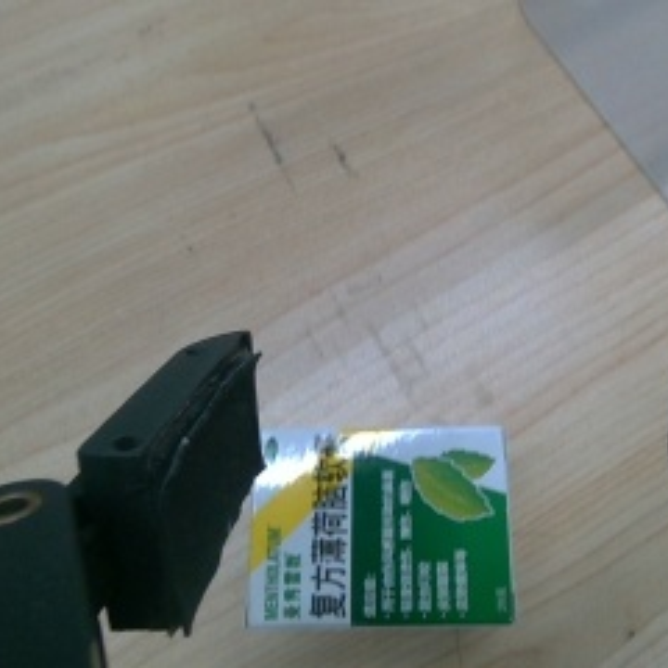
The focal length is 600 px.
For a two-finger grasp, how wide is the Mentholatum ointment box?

5.7 cm

